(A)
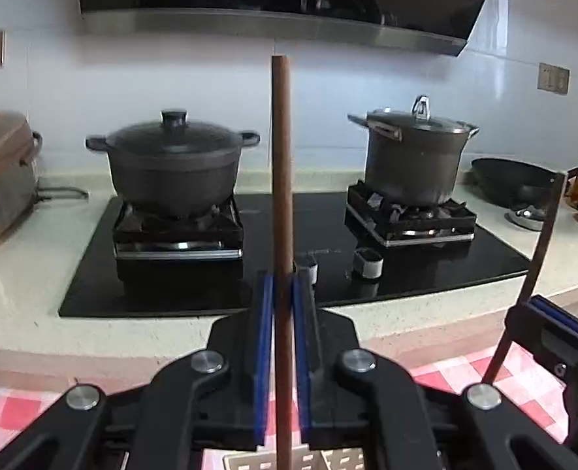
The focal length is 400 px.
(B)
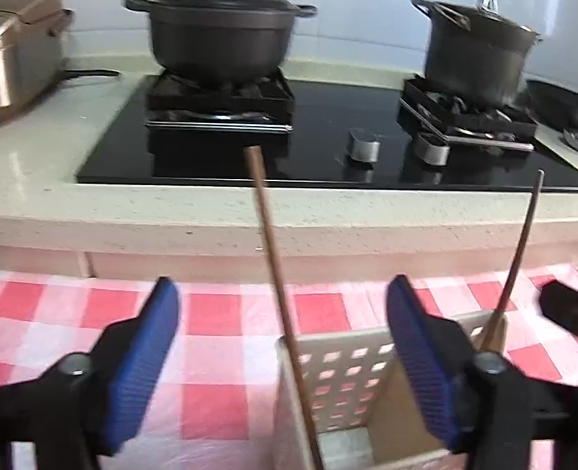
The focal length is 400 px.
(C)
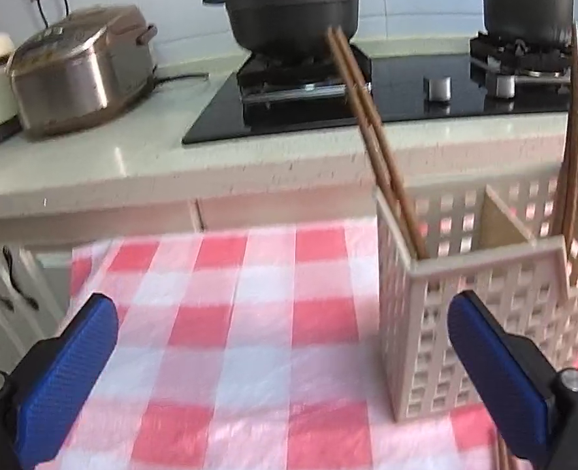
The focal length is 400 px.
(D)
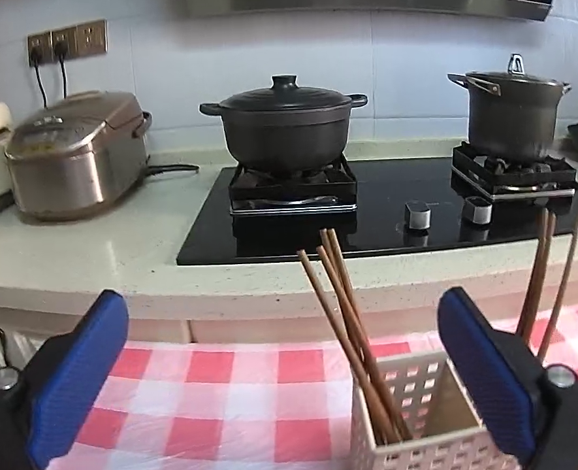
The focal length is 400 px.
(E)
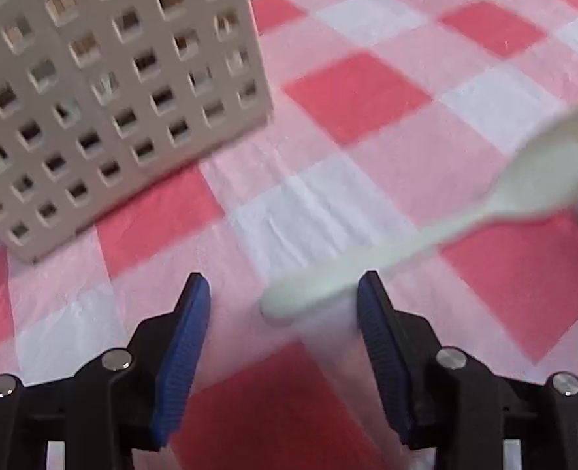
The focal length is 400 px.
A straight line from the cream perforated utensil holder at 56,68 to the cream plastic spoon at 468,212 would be 0.158 m long.
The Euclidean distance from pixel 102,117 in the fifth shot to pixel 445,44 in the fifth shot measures 0.184 m.
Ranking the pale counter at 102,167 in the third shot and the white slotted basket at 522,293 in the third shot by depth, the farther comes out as the pale counter.
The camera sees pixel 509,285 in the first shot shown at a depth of 0.605 m.
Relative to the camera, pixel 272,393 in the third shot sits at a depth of 0.291 m.
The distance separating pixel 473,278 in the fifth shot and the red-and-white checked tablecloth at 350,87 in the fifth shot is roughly 0.113 m.
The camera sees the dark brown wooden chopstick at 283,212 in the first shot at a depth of 0.120 m.
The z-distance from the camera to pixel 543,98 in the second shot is 0.831 m.
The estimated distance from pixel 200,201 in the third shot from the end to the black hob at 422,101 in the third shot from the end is 0.333 m.
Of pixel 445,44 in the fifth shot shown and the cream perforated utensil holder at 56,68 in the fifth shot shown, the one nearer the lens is the cream perforated utensil holder at 56,68 in the fifth shot shown.
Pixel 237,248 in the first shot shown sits 0.657 m from the camera.
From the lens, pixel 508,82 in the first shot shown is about 1.063 m away.
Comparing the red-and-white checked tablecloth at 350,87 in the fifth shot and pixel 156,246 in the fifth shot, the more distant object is the red-and-white checked tablecloth at 350,87 in the fifth shot.
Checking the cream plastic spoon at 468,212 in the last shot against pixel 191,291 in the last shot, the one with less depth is pixel 191,291 in the last shot.
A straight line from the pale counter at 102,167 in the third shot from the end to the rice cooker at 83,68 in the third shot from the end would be 0.246 m long.
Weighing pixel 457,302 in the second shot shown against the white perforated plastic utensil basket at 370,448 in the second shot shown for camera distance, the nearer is the white perforated plastic utensil basket at 370,448 in the second shot shown.
